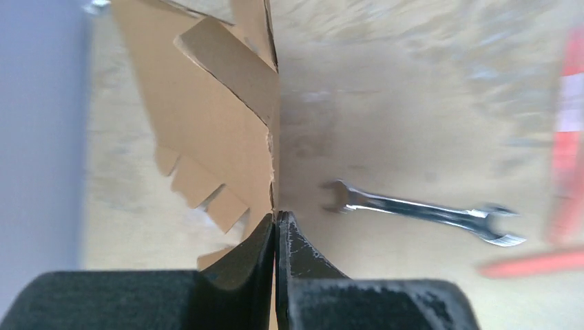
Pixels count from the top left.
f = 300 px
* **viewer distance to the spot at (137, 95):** 43 cm
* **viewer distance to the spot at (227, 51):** 16 cm
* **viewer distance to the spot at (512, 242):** 24 cm
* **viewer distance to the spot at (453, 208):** 26 cm
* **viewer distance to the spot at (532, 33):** 26 cm
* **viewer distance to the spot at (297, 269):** 8 cm
